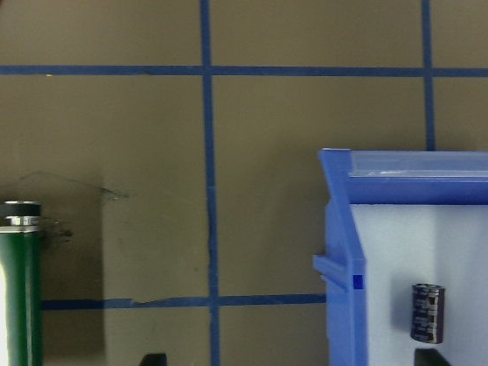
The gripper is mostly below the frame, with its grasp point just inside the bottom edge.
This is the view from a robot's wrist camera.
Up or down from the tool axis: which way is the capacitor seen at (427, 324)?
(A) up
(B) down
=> (B) down
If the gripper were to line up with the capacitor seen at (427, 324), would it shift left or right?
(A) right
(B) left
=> (A) right
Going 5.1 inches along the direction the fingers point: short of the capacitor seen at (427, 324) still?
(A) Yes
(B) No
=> (A) Yes
